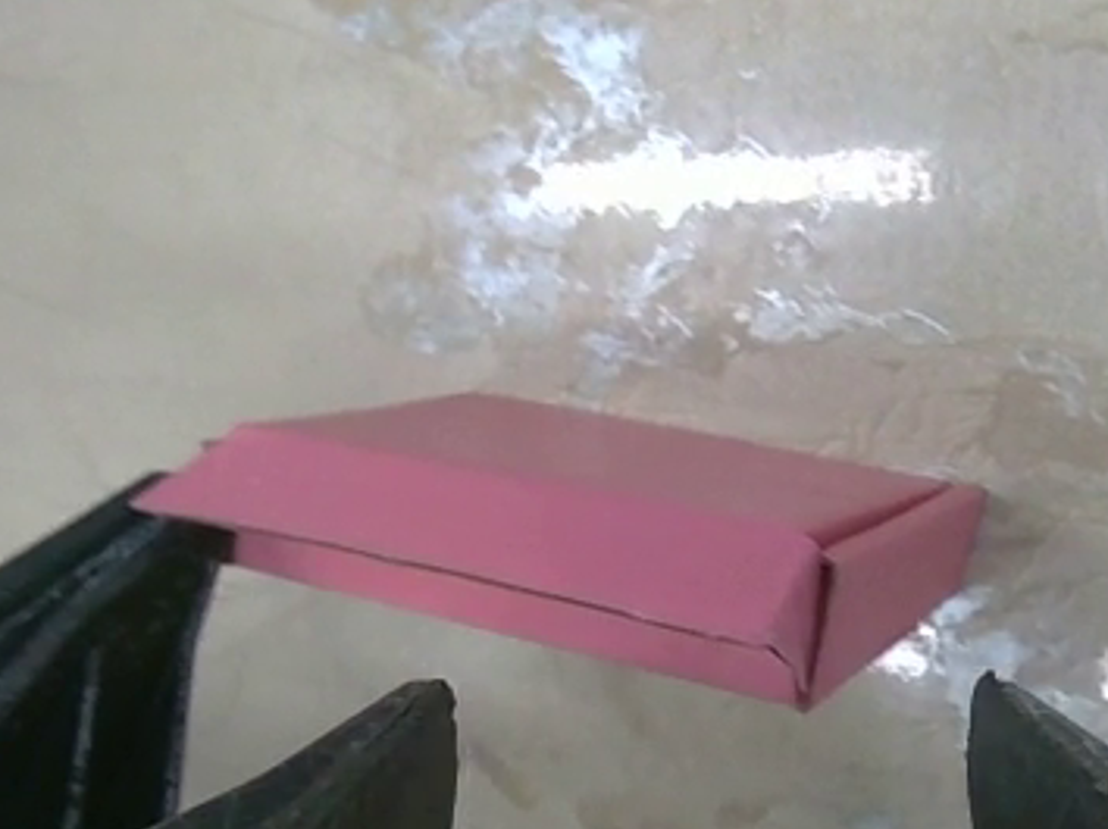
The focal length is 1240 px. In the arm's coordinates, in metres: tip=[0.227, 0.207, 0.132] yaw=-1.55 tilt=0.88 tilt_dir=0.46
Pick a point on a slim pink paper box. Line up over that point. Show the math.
Slim pink paper box: pixel (730, 564)
Spot straight below the gripper: (848, 648)
Gap right in the picture ≈ -0.014 m
Gap up in the picture ≈ 0.013 m
Picture right, in the arm's axes = (cos(yaw), sin(yaw)) = (cos(-1.55), sin(-1.55)) = (0.021, -1.000)
Picture up, in the arm's axes = (-sin(yaw), cos(yaw)) = (1.000, 0.021)
Move = gap right × picture right + gap up × picture up = -0.014 × (0.021, -1.000) + 0.013 × (1.000, 0.021) = (0.013, 0.014) m
Goal = tip + move = (0.227, 0.207) + (0.013, 0.014) = (0.240, 0.221) m
Length of the move = √(0.013² + 0.014²) = 0.019 m
Lined up to begin with (within 0.02 m)? 0.019 < 0.02, so yes
